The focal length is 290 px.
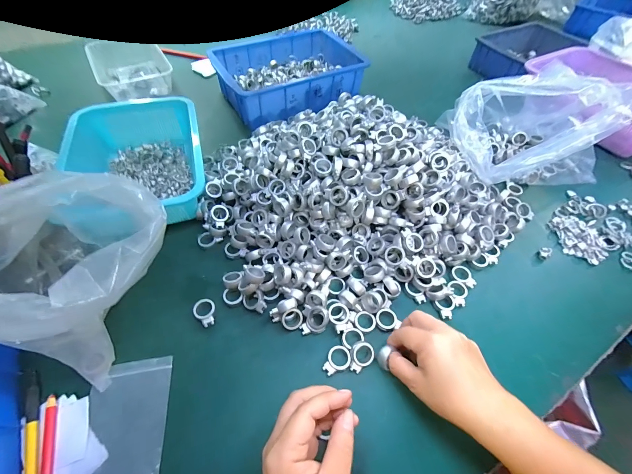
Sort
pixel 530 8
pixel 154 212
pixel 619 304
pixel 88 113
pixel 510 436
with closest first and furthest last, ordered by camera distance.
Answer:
pixel 510 436
pixel 154 212
pixel 619 304
pixel 88 113
pixel 530 8

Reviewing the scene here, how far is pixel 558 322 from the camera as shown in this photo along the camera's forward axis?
368 millimetres

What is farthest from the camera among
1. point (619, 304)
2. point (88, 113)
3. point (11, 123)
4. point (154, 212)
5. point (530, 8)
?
point (530, 8)

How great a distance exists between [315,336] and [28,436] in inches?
11.89

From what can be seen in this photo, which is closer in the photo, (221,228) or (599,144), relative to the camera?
(221,228)

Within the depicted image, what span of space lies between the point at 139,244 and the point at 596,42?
1.029 m

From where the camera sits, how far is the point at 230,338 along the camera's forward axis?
34.4 cm

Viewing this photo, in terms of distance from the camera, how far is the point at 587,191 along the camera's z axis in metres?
0.502

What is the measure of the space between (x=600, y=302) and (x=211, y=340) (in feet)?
1.705

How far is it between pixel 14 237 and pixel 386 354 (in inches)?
15.62

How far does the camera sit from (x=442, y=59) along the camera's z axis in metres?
0.857

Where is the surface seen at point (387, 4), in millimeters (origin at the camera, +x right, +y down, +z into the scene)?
(256, -835, 1026)

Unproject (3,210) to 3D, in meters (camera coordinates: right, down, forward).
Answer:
(-0.258, -0.022, 0.236)

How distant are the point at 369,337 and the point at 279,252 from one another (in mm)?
161

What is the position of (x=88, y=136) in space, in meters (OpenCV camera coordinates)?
(-0.374, -0.166, 0.471)

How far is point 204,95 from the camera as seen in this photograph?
642mm

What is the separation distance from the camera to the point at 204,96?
25.21 inches

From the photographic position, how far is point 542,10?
1.023 meters

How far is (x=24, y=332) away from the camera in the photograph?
0.222 metres

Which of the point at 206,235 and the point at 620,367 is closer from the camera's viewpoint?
the point at 206,235

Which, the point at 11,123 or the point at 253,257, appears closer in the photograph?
the point at 253,257

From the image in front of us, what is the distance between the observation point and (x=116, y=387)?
314 millimetres

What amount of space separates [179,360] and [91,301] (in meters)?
0.136
